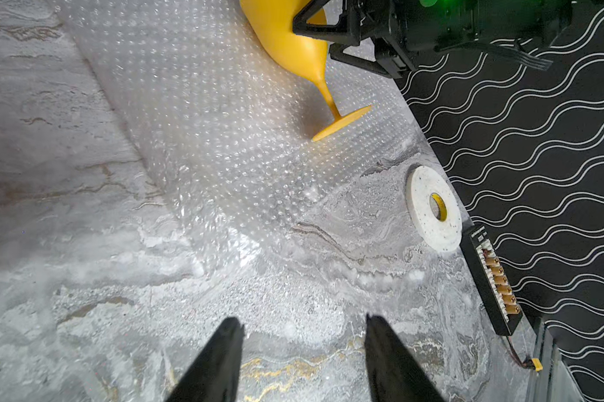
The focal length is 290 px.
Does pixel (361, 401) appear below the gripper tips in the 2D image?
Yes.
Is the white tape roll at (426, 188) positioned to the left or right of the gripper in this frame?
From what I can see, right.
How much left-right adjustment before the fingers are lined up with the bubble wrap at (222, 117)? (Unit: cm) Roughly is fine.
Roughly 8 centimetres to the left for the bubble wrap at (222, 117).
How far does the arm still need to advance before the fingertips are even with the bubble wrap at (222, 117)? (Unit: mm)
Roughly 211 millimetres.
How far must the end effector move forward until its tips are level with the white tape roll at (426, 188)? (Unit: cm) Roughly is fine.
Close to 33 centimetres.
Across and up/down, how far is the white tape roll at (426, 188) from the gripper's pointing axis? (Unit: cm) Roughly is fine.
In the end effector's frame, pointing the fingers straight at the white tape roll at (426, 188) calls for a shift of 18 centimetres to the right and 13 centimetres down.
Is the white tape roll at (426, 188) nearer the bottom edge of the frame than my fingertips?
No.
